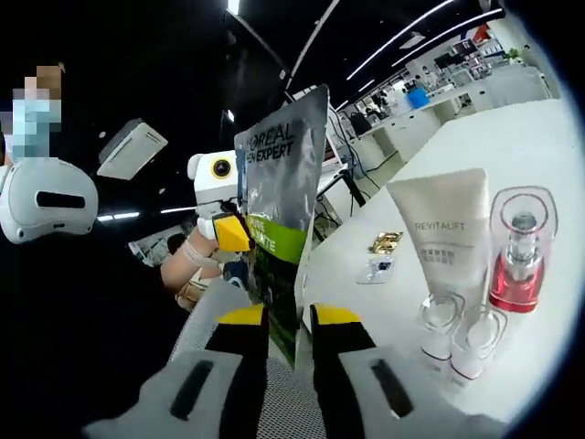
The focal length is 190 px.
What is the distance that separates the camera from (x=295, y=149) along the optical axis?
8.4cm

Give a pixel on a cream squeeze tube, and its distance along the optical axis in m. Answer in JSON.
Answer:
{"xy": [448, 242], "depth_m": 0.074}

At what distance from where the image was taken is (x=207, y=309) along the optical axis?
9.23 inches

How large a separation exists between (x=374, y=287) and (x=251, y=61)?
64.8cm

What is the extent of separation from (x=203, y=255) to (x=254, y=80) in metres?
0.546

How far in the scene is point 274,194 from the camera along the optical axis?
0.101m

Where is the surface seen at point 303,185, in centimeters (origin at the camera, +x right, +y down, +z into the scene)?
(0.5, -1.4, 8.2)

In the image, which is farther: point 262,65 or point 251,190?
point 262,65

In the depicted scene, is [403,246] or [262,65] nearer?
[403,246]

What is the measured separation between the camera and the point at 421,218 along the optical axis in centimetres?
8.5

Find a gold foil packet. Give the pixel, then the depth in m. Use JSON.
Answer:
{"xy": [385, 242], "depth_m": 0.355}

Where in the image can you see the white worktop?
(539,136)

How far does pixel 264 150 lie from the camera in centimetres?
10.8

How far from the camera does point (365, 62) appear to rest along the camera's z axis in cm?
355.9

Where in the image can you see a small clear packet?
(377, 268)

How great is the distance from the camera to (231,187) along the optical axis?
0.774 ft

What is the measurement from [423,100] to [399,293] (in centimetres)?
284.5

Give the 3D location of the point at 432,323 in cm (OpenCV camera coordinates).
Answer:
(7.6, 5.6, 7.1)

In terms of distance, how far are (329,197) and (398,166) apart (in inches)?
62.06

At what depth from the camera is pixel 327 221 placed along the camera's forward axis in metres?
2.391

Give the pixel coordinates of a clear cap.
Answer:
(518,251)

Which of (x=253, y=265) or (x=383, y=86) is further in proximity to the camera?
(x=383, y=86)
